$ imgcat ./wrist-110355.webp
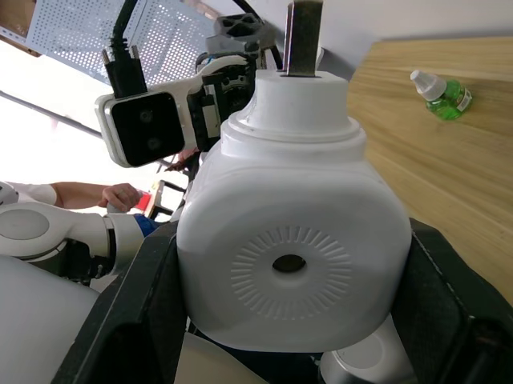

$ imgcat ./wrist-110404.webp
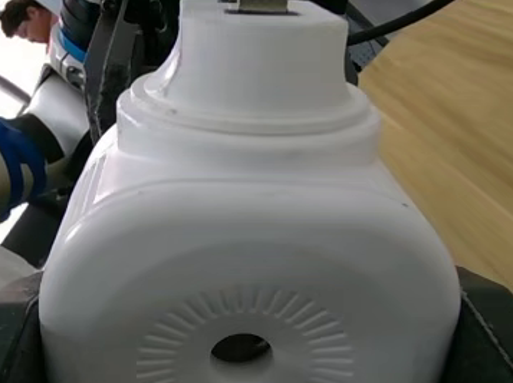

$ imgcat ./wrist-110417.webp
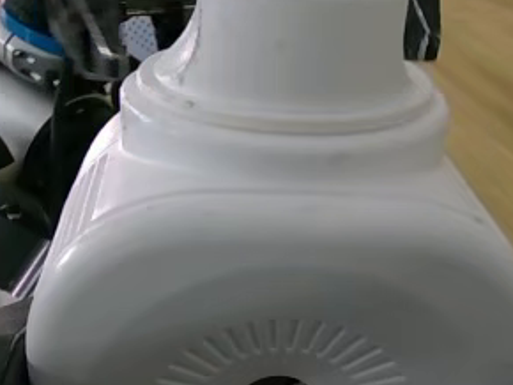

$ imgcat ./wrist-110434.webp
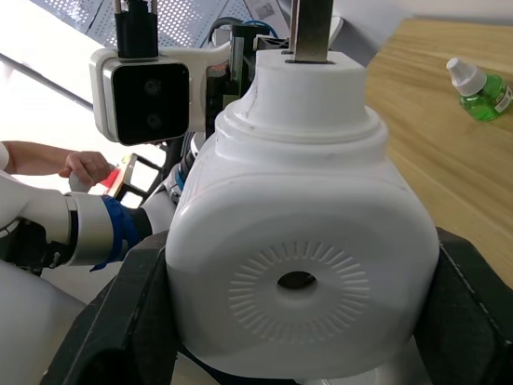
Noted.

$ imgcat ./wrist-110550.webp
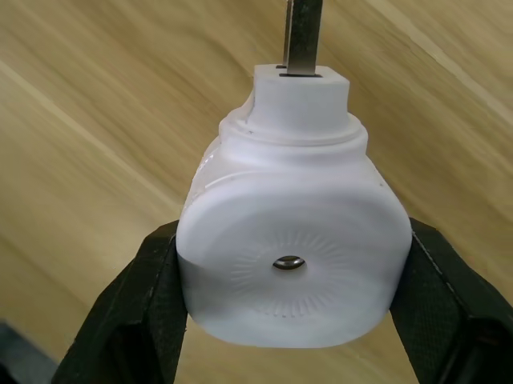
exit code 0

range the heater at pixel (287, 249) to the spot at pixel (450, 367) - 4 centimeters
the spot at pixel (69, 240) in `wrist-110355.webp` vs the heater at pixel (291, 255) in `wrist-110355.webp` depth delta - 21 centimeters
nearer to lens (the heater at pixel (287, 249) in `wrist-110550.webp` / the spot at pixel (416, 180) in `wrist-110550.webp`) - The heater at pixel (287, 249) in `wrist-110550.webp`
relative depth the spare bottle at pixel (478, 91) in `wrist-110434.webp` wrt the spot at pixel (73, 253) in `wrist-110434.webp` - 8 centimeters
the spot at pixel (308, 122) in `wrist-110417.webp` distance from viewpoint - 7 centimeters
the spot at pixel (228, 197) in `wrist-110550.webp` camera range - 7 centimeters
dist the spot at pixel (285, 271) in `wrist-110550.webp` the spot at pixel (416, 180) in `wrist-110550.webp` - 10 centimeters
